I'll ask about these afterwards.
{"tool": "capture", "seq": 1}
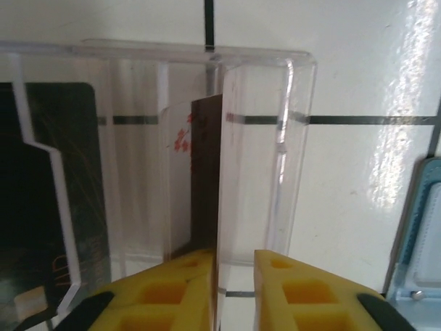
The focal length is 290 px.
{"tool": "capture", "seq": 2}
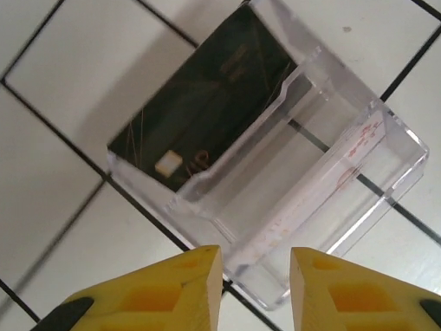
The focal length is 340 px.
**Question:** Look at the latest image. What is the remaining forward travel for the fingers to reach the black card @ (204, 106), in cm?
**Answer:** 7.4 centimeters

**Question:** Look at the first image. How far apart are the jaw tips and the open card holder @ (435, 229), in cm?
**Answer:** 11.0 centimeters

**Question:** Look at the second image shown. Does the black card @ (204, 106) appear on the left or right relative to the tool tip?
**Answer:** left

